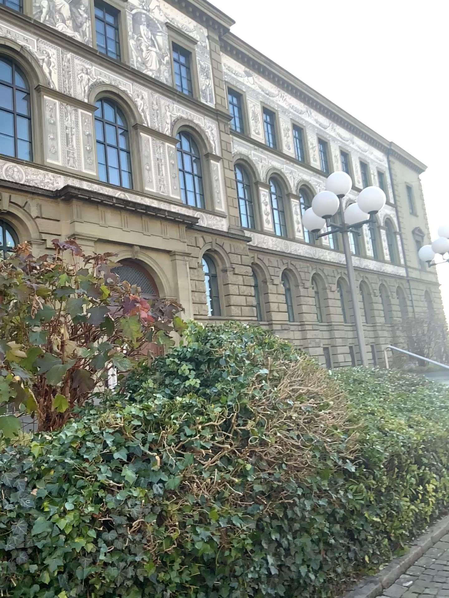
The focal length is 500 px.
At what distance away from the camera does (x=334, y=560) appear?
11.2 ft

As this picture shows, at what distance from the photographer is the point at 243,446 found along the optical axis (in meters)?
3.19

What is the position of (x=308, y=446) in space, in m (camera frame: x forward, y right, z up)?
(3.48, 0.60, -1.08)

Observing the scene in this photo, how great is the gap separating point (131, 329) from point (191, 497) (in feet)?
4.17

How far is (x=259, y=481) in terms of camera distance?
3.10 meters

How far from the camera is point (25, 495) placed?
2.16 m

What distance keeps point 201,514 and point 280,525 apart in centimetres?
74

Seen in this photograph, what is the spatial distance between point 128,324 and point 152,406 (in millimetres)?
870

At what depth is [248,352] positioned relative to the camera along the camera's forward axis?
12.4 feet

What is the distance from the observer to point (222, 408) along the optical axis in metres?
3.03

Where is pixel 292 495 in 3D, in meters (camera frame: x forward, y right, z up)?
(3.27, 0.45, -1.33)

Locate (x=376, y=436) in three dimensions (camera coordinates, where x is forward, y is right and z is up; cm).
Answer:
(443, 137, -129)

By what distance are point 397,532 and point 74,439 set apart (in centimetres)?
296

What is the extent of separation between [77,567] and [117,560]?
6.7 inches

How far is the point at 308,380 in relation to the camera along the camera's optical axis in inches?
159

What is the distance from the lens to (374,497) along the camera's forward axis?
161 inches

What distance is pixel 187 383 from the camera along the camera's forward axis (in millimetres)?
3088
